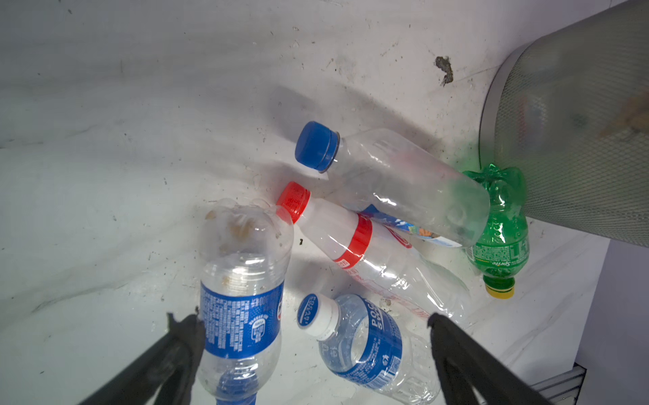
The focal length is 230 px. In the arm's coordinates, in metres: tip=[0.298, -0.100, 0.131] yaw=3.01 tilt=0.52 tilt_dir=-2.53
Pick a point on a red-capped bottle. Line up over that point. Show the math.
Red-capped bottle: at (351, 241)
Where the gripper would land: (284, 270)
Offset right in the image ≈ 0.056 m
Offset up in the image ≈ 0.008 m
Image right, in the arm's axes = (cos(yaw), sin(yaw)) = (cos(3.01), sin(3.01)) = (-0.991, 0.131)
Image up, in the arm's axes = (-sin(yaw), cos(yaw)) = (-0.131, -0.991)
Move = offset right × image right + offset up × image up = 0.056 × (-0.991, 0.131) + 0.008 × (-0.131, -0.991) = (-0.057, -0.001) m
Target = tip + move = (0.298, -0.100) + (-0.057, -0.001) = (0.241, -0.101) m
Distance to move = √((-0.057)² + (-0.001)²) = 0.057 m
Lined up before the move (within 0.02 m)? 0.057 ≥ 0.02, so no
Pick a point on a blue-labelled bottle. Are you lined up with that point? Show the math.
Blue-labelled bottle: at (242, 280)
Where the gripper would land: (284, 270)
Offset right in the image ≈ -0.026 m
Offset up in the image ≈ 0.001 m
Image right, in the arm's axes = (cos(yaw), sin(yaw)) = (cos(3.01), sin(3.01)) = (-0.991, 0.131)
Image up, in the arm's axes = (-sin(yaw), cos(yaw)) = (-0.131, -0.991)
Move = offset right × image right + offset up × image up = -0.026 × (-0.991, 0.131) + 0.001 × (-0.131, -0.991) = (0.026, -0.004) m
Target = tip + move = (0.298, -0.100) + (0.026, -0.004) = (0.324, -0.104) m
Distance to move = √(0.026² + (-0.004)²) = 0.026 m
Lined up (within 0.02 m)? 0.026 ≥ 0.02, so no
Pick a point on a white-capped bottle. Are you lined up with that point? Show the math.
White-capped bottle: at (365, 343)
Where the gripper would land: (284, 270)
Offset right in the image ≈ 0.066 m
Offset up in the image ≈ -0.071 m
Image right, in the arm's axes = (cos(yaw), sin(yaw)) = (cos(3.01), sin(3.01)) = (-0.991, 0.131)
Image up, in the arm's axes = (-sin(yaw), cos(yaw)) = (-0.131, -0.991)
Move = offset right × image right + offset up × image up = 0.066 × (-0.991, 0.131) + (-0.071) × (-0.131, -0.991) = (-0.056, 0.079) m
Target = tip + move = (0.298, -0.100) + (-0.056, 0.079) = (0.242, -0.021) m
Distance to move = √((-0.056)² + 0.079²) = 0.097 m
Lined up (within 0.02 m)? 0.097 ≥ 0.02, so no
